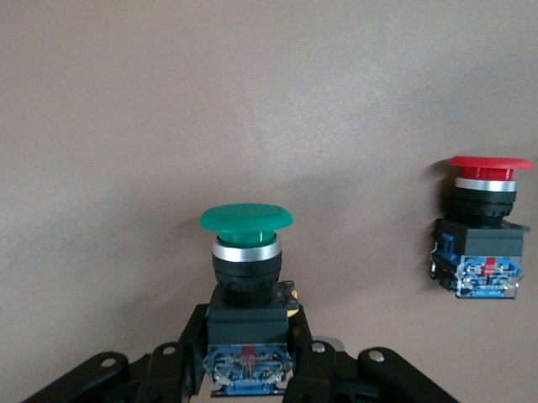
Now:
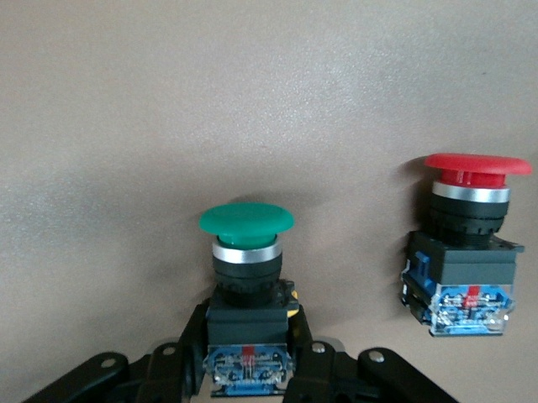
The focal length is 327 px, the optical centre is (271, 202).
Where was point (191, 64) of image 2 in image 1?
[268, 89]
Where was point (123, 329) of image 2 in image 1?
[207, 295]
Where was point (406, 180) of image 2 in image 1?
[433, 177]
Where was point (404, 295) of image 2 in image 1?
[433, 271]
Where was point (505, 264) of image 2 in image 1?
[515, 240]
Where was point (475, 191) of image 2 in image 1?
[489, 182]
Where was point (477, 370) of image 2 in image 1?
[496, 339]
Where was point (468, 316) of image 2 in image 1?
[487, 282]
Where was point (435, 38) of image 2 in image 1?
[454, 67]
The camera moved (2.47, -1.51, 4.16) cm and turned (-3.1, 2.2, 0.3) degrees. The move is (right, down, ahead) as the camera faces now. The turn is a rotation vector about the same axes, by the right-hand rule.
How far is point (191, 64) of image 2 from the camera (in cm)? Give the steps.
Match in image 1: (268, 89)
Lens distortion: small
With the camera's turn undone = (268, 89) rotated by (3.1, -2.2, -0.3) degrees = (255, 69)
Shift in x = 255 - 191 = 64 px
Pixels from centre = 255 - 271 = -16 px
Depth = (focal length * move right - pixels from centre * move ahead) / shift = (327 * 2.47 - (-16) * 4.16) / 64 = (807.69 - (-66.56)) / 64 = 874.25 / 64 = 13.7 cm
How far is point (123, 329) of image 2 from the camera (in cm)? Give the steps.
Match in image 1: (207, 295)
Lens distortion: small
With the camera's turn undone = (207, 295) rotated by (3.1, -2.2, -0.3) degrees = (195, 277)
Shift in x = 195 - 123 = 72 px
Pixels from centre = 195 - 271 = -76 px
Depth = (focal length * move right - pixels from centre * move ahead) / shift = (327 * 2.47 - (-76) * 4.16) / 72 = (807.69 - (-316.16)) / 72 = 1123.85 / 72 = 15.6 cm
